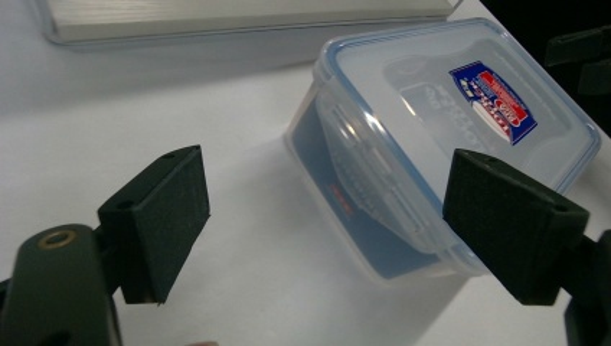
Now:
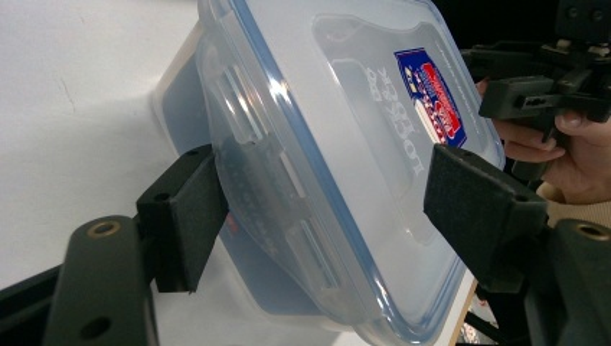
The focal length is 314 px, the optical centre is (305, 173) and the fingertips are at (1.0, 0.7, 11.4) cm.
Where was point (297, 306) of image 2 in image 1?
[409, 264]
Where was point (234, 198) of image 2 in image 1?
[348, 187]
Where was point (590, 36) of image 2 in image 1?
out of view
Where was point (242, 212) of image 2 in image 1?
[354, 196]
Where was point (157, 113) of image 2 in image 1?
[289, 146]
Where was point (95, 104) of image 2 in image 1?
[255, 146]
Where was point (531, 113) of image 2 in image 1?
out of view
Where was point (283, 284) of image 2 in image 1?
[393, 246]
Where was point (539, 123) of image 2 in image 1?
out of view
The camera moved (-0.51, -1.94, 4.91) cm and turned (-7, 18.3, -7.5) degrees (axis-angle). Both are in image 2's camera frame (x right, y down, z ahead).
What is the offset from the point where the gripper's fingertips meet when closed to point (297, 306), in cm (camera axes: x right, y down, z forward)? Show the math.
In image 1: (409, 264)
Lens distortion: small
Corrected for the turn = (409, 264) rotated by (7, -18.3, 7.5) degrees = (295, 226)
Parallax in y = 226 - 306 = -80 px
Pixels from centre = 226 - 173 = 53 px
Depth = (focal length * move down - pixels from centre * move ahead) / parallax = (314 * (-1.94) - 53 * 4.91) / (-80) = (-609.16 - 260.23) / (-80) = -869.39 / (-80) = 10.9 cm
Right of the camera = (x - centre x) * depth / focal length = (297 - 305) * 10.9 / 314 = -0.3 cm
Down from the camera = (y - centre y) * depth / focal length = (306 - 173) * 10.9 / 314 = 4.6 cm
Offset = (right, down, depth) - fingertips = (-0.3, 4.6, 10.9) - (1.0, 0.7, 11.4) = (-1.3, 3.9, -0.5) cm
Between the fingers? no
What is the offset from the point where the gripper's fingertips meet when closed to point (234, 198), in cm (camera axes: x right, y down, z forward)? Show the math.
In image 1: (348, 187)
Lens distortion: small
Corrected for the turn = (348, 187) rotated by (7, -18.3, 7.5) degrees = (247, 147)
Parallax in y = 147 - 198 = -51 px
Pixels from centre = 147 - 173 = -26 px
Depth = (focal length * move down - pixels from centre * move ahead) / parallax = (314 * (-1.94) - (-26) * 4.91) / (-51) = (-609.16 - (-127.66)) / (-51) = -481.5 / (-51) = 9.4 cm
Right of the camera = (x - centre x) * depth / focal length = (234 - 305) * 9.4 / 314 = -2.1 cm
Down from the camera = (y - centre y) * depth / focal length = (198 - 173) * 9.4 / 314 = 0.7 cm
Offset = (right, down, depth) - fingertips = (-2.1, 0.7, 9.4) - (1.0, 0.7, 11.4) = (-3.1, 0.0, -2.0) cm
Between the fingers? maybe
